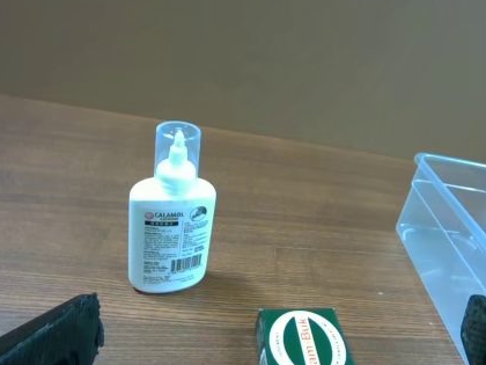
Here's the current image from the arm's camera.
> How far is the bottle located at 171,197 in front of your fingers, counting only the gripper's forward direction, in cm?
The bottle located at 171,197: 15.9 centimeters.
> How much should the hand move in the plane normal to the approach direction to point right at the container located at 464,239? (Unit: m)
Aligning the claw with the container located at 464,239 in the gripper's own frame takes 0.162 meters to the right and 0.123 meters down.
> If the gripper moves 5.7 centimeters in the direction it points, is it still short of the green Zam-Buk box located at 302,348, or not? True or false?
true
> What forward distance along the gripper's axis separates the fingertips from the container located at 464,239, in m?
0.208 meters ahead.
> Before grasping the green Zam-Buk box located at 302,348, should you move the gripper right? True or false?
true
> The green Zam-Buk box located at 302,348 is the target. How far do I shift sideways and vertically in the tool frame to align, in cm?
Move the gripper 1.4 centimeters to the right and 14.8 centimeters down.
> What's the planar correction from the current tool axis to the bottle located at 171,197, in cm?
To line the gripper up with the bottle located at 171,197 in its own frame, it should move 7.8 centimeters to the left and 5.4 centimeters down.
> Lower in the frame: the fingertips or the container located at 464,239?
The fingertips are lower in the frame.
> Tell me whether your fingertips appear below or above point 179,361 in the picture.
The fingertips appear above point 179,361 in the picture.
